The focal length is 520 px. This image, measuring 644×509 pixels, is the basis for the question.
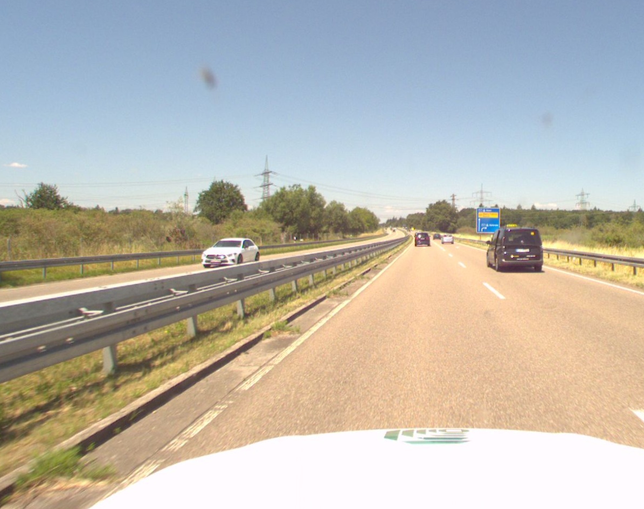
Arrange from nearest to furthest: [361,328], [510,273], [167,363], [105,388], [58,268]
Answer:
[105,388]
[167,363]
[361,328]
[510,273]
[58,268]

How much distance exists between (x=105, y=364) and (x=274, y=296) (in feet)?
18.2

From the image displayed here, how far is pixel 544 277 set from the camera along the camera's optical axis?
16329mm

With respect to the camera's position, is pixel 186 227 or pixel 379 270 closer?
pixel 379 270

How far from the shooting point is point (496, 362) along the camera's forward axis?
5885 millimetres

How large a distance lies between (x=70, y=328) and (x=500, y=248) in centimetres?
1652

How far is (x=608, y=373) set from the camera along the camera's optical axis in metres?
5.23

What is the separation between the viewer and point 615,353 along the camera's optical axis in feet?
19.5

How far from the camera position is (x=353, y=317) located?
9.69m

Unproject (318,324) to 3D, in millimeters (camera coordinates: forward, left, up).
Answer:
(9028, -34, -1148)

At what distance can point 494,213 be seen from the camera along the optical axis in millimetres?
70746

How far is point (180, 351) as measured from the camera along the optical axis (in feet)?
22.4

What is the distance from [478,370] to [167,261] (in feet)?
80.1

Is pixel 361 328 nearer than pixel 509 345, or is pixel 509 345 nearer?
pixel 509 345

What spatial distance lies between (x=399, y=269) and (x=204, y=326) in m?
14.3

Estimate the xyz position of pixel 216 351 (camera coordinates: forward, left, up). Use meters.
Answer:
(6.72, 1.18, -1.14)

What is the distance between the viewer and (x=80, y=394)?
17.0 ft

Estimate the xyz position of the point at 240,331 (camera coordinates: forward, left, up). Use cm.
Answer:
(794, 108, -107)

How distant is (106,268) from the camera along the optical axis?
77.7ft

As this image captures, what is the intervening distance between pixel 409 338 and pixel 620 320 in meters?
3.86

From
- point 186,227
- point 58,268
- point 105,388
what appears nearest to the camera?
point 105,388

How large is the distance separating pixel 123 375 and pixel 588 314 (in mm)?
7454

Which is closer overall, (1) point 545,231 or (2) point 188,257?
(1) point 545,231
